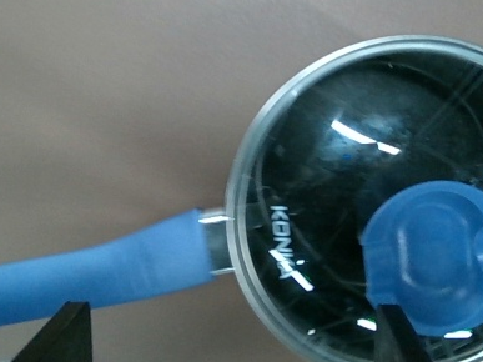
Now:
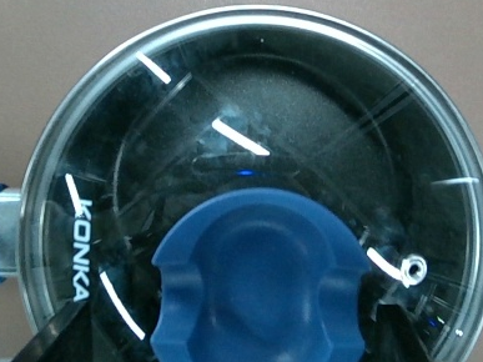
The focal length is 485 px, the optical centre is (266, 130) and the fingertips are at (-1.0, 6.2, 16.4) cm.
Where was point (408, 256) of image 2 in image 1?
out of view
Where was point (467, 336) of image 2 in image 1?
out of view
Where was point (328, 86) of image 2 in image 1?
[419, 78]
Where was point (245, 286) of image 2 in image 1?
[422, 249]
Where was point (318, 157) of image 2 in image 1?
[432, 141]
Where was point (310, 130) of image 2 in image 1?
[412, 118]
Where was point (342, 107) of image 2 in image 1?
[433, 92]
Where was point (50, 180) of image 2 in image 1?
[245, 198]
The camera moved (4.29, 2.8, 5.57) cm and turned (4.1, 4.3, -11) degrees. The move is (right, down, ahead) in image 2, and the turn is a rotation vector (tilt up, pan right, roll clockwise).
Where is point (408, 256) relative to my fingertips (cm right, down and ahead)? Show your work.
Same point in image 1: out of view, so can't triangulate
Estimated depth ≈ 19.3 cm
Right of the camera = (x - centre x) × depth / focal length = (408 - 266) × 19.3 / 485 = 5.7 cm
Down from the camera = (y - centre y) × depth / focal length = (256 - 130) × 19.3 / 485 = 5.0 cm
From the fingertips = (right, down, depth) - fingertips = (5.7, 5.0, 19.3) - (-1.0, 6.2, 16.4) = (6.7, -1.2, 2.9) cm
Between the fingers? no
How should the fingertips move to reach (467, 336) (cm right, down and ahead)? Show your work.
Same point in image 1: out of view, so can't triangulate
Estimated depth ≈ 18.6 cm
Right of the camera = (x - centre x) × depth / focal length = (467 - 266) × 18.6 / 485 = 7.7 cm
Down from the camera = (y - centre y) × depth / focal length = (336 - 130) × 18.6 / 485 = 7.9 cm
From the fingertips = (right, down, depth) - fingertips = (7.7, 7.9, 18.6) - (-1.0, 6.2, 16.4) = (8.7, 1.7, 2.2) cm
Between the fingers? no
